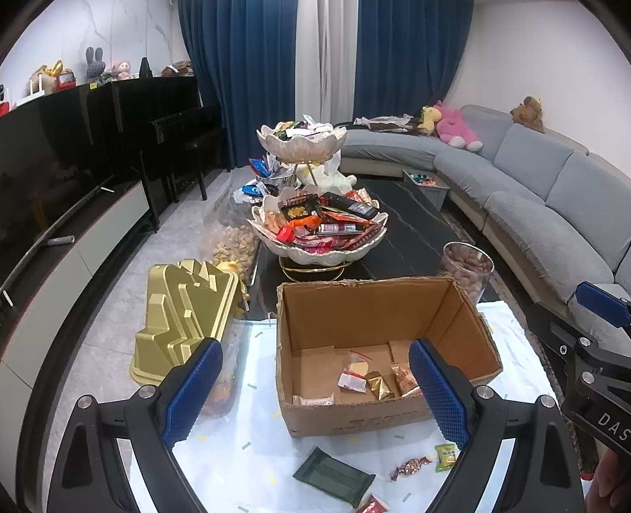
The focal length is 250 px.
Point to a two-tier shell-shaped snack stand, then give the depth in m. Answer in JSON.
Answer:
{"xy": [318, 259], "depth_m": 0.434}

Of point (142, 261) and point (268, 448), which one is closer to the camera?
point (268, 448)

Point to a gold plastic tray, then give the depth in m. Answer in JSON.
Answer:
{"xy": [183, 316], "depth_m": 0.262}

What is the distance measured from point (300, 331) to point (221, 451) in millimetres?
213

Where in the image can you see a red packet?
(366,511)

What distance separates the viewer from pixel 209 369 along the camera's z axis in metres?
0.09

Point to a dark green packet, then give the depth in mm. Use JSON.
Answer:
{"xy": [335, 477], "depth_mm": 220}

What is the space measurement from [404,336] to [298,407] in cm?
25.2

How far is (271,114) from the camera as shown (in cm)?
215.3

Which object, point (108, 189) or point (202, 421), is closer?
point (202, 421)

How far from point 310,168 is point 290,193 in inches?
9.34

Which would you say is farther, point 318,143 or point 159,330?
point 318,143

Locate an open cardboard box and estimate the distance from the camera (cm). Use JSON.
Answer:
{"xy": [359, 312], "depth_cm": 32.7}

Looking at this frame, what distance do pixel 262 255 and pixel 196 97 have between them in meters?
2.50

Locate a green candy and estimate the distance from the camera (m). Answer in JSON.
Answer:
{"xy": [445, 457], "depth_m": 0.221}

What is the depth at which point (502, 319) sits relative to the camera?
0.41 m

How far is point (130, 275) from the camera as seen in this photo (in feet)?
3.75

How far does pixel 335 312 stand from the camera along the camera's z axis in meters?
0.33

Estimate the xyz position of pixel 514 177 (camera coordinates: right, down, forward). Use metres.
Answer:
(1.468, -0.611, 1.369)

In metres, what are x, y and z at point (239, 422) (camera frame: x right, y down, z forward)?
(-0.108, 0.230, 0.284)

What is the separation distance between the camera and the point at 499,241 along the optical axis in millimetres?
1047

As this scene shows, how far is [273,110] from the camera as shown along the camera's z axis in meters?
2.13

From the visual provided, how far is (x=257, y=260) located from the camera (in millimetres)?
575
